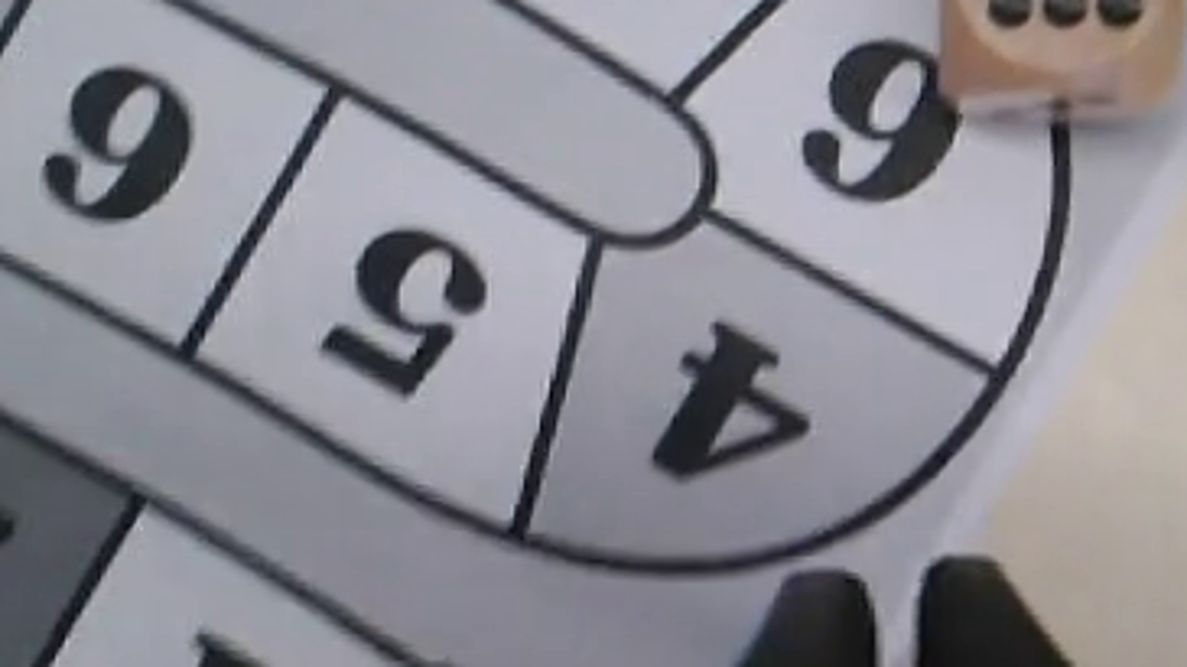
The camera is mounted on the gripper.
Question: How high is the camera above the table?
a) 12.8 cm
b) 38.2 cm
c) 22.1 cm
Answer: c

